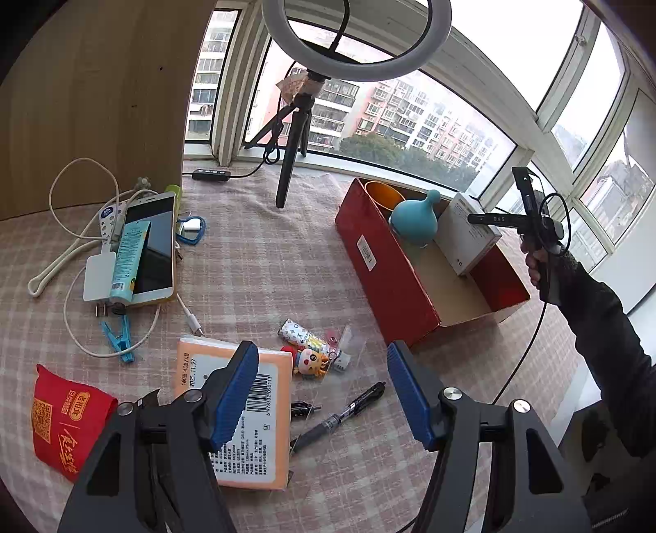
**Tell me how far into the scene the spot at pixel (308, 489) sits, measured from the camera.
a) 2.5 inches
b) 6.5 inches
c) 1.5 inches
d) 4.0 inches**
b) 6.5 inches

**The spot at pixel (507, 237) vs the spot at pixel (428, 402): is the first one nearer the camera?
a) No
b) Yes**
a) No

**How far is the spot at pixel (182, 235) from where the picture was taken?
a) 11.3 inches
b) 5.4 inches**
a) 11.3 inches

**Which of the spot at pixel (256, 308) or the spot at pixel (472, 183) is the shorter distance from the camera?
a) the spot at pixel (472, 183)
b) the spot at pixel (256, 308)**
b) the spot at pixel (256, 308)

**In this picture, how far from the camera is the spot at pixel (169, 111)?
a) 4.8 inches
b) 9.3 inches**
b) 9.3 inches

